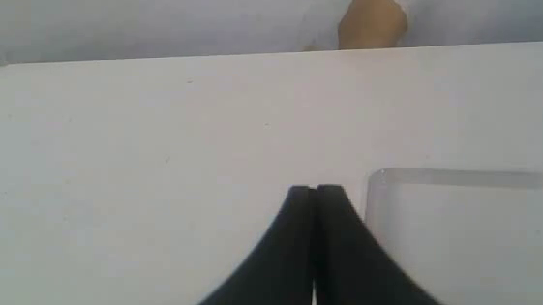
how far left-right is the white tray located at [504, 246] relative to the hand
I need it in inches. Right 5.7 in.
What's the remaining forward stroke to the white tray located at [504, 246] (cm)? 19.0 cm.
